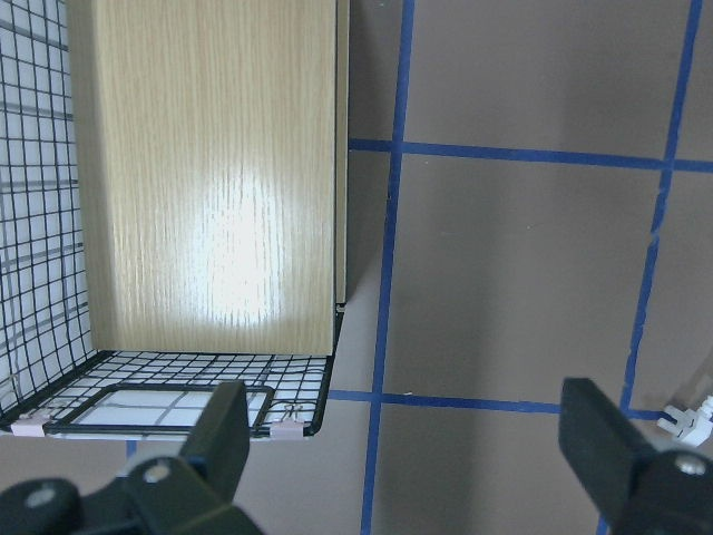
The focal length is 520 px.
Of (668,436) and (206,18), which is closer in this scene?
(206,18)

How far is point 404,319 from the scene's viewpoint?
1.578 ft

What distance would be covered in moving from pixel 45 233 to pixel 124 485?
0.380 m

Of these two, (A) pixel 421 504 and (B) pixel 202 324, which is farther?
(A) pixel 421 504

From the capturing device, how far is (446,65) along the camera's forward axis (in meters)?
0.456

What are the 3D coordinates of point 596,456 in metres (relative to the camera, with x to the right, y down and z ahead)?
(0.055, 0.043, 0.119)

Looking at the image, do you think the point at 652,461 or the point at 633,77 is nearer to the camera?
the point at 652,461

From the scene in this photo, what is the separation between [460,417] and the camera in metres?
0.492

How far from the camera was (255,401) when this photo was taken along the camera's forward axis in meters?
0.369

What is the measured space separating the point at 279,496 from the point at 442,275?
0.870ft

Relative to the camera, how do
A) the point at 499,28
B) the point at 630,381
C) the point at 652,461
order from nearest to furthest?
the point at 652,461, the point at 499,28, the point at 630,381

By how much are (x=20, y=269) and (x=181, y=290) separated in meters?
0.115

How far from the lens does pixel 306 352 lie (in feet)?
1.504

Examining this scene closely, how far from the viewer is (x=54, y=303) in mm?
419

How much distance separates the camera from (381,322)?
48.0cm

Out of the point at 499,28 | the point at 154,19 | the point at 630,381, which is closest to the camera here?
the point at 154,19

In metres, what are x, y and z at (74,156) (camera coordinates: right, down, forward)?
(-0.238, -0.094, 0.430)

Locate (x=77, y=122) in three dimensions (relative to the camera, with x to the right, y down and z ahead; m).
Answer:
(-0.225, -0.118, 0.412)

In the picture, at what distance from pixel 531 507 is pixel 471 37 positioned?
0.442 meters

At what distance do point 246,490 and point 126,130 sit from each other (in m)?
0.345

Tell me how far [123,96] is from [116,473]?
342 millimetres

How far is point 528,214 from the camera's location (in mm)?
470

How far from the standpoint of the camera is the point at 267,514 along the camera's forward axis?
503 millimetres
